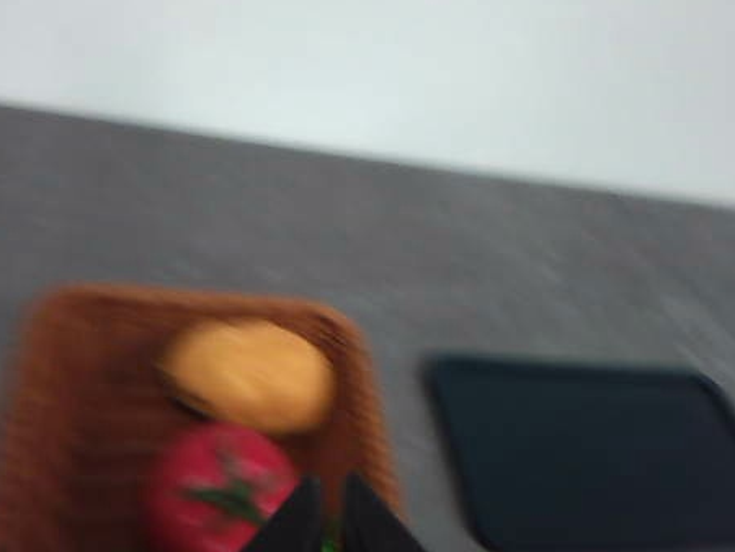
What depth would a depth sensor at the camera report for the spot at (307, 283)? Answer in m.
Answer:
0.590 m
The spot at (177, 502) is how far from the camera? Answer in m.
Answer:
0.327 m
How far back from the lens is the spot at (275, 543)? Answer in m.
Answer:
0.095 m
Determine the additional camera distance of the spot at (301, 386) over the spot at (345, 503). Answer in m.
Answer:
0.315 m
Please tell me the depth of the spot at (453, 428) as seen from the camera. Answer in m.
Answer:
0.509 m
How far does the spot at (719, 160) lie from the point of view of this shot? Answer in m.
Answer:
0.893 m
